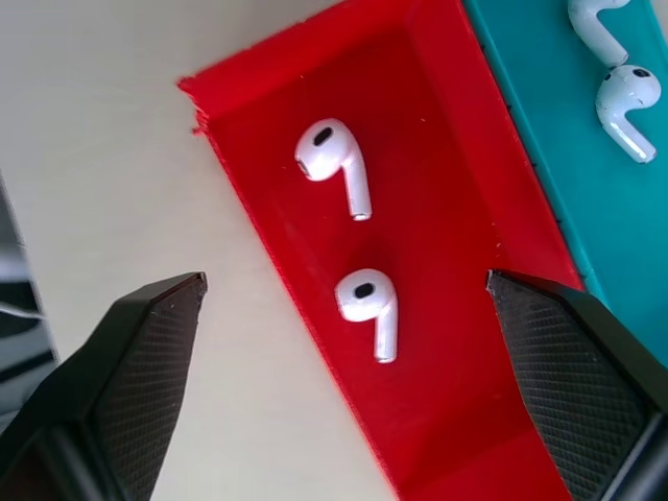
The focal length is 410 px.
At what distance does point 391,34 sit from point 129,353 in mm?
135

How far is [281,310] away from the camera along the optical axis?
15.2cm

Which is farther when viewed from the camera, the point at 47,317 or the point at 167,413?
the point at 47,317

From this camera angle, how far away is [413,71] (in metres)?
0.15

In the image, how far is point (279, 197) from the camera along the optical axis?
0.15 m

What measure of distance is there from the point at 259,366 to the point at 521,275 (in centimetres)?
9.9

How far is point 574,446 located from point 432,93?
121mm

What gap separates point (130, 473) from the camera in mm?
63

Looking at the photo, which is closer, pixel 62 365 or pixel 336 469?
pixel 62 365

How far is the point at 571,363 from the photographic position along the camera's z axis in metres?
0.07

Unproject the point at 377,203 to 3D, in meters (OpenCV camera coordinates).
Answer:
(0.018, -0.018, 0.154)

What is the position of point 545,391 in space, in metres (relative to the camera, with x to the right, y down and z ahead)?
(0.041, 0.026, 0.077)

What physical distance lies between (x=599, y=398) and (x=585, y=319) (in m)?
0.01

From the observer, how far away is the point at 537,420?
80 millimetres

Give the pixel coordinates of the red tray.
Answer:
(458, 209)

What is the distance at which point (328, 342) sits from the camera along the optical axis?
0.504ft

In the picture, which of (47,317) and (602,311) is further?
(47,317)

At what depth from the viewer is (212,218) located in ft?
0.48
